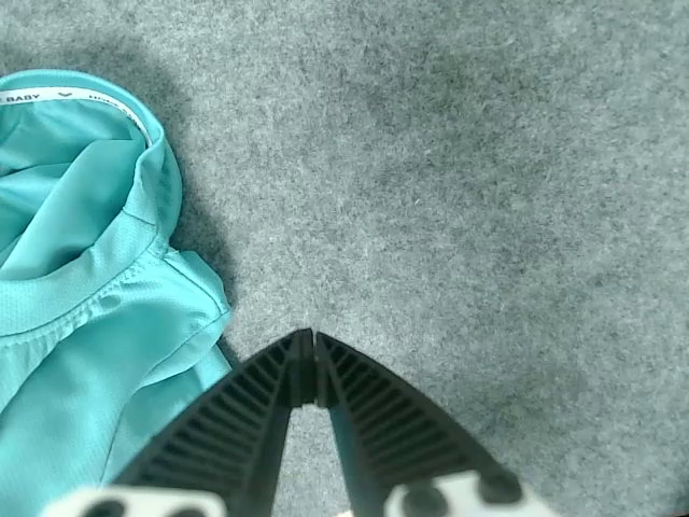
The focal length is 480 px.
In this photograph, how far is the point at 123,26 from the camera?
232 mm

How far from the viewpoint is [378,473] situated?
3.25 inches

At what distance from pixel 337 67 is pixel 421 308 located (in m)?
0.123

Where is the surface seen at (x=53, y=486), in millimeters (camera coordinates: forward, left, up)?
(172, 103, -80)

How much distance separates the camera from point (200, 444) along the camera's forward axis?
0.290 ft

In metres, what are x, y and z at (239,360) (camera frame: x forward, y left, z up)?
(0.251, 0.053, -0.052)

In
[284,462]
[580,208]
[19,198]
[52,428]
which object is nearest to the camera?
[52,428]

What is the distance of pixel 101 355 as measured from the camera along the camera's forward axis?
192 mm

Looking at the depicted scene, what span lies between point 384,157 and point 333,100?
1.43 inches

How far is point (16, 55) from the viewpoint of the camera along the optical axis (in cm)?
23.7

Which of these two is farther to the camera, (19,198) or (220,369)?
(220,369)

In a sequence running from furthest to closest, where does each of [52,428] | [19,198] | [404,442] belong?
[19,198] > [52,428] > [404,442]

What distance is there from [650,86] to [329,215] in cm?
15.8

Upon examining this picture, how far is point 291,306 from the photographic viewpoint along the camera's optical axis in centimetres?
24.6

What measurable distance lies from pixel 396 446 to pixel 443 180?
166 millimetres

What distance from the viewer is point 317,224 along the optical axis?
240 mm

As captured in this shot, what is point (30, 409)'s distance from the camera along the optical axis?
175 mm

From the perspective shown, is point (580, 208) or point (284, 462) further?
point (284, 462)

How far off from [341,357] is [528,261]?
14.9 cm

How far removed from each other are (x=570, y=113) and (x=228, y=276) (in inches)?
7.10

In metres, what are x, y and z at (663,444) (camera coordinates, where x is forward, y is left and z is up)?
(0.245, -0.162, -0.093)

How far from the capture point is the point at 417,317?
244 mm
